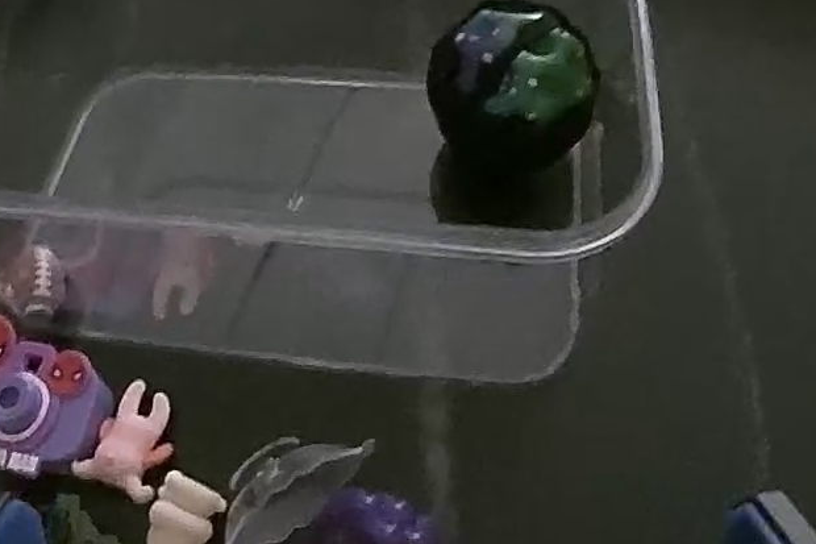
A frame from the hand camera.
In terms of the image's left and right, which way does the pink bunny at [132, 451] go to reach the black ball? right
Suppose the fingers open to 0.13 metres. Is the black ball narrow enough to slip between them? yes
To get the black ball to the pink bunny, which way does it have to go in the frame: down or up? down
